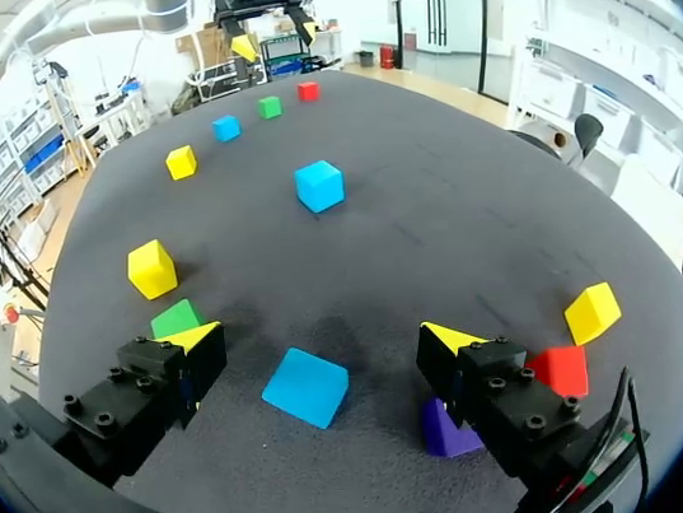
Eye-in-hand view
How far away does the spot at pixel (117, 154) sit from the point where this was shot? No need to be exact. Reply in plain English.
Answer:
Looks like 40 cm.
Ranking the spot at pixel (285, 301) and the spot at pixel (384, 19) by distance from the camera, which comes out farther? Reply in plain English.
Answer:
The spot at pixel (384, 19) lies farther out.
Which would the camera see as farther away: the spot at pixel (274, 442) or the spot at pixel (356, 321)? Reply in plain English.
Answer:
The spot at pixel (356, 321) is more distant.
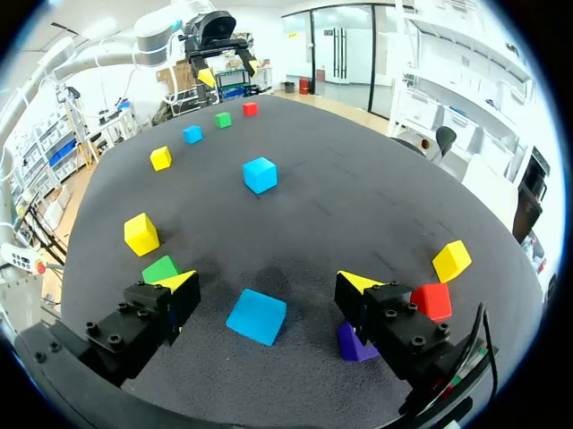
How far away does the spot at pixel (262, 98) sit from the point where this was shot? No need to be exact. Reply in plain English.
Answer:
Looks like 62 cm.
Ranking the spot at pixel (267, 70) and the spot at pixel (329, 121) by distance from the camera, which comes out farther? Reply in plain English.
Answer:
The spot at pixel (267, 70) lies farther out.
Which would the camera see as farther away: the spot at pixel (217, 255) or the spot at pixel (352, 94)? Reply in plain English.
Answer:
The spot at pixel (352, 94) is more distant.
